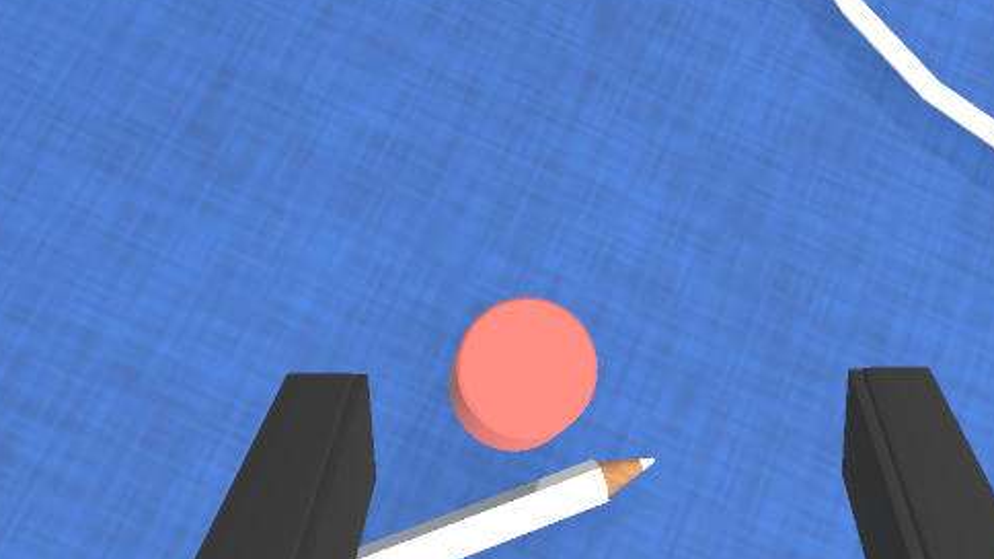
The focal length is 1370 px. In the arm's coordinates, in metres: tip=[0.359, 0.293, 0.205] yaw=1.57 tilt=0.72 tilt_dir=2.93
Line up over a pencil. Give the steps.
Pencil: pixel (487, 523)
Where the gripper would land if it went straight down: (455, 527)
Error right in the picture ≈ 0.007 m
Error up in the picture ≈ 0.001 m
Picture right, in the arm's axes = (cos(yaw), sin(yaw)) = (cos(1.57), sin(1.57)) = (0.001, 1.000)
Picture up, in the arm's axes = (-sin(yaw), cos(yaw)) = (-1.000, 0.001)
Move = error right · picture right + error up · picture up = 0.007 · (0.001, 1.000) + 0.001 · (-1.000, 0.001) = (-0.001, 0.007) m
Goal = tip + move = (0.359, 0.293) + (-0.001, 0.007) = (0.358, 0.300) m
Length of the move = √((-0.001)² + 0.007²) = 0.007 m
Lined up before moving (within 0.02 m)? 0.007 < 0.02, so yes
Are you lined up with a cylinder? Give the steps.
Cylinder: pixel (522, 375)
Where the gripper would land if it went straight down: (455, 527)
Error right in the picture ≈ 0.013 m
Error up in the picture ≈ 0.032 m
Picture right, in the arm's axes = (cos(yaw), sin(yaw)) = (cos(1.57), sin(1.57)) = (0.001, 1.000)
Picture up, in the arm's axes = (-sin(yaw), cos(yaw)) = (-1.000, 0.001)
Move = error right · picture right + error up · picture up = 0.013 · (0.001, 1.000) + 0.032 · (-1.000, 0.001) = (-0.032, 0.013) m
Goal = tip + move = (0.359, 0.293) + (-0.032, 0.013) = (0.327, 0.306) m
Length of the move = √((-0.032)² + 0.013²) = 0.035 m
Lined up (within 0.02 m)? 0.035 ≥ 0.02, so no
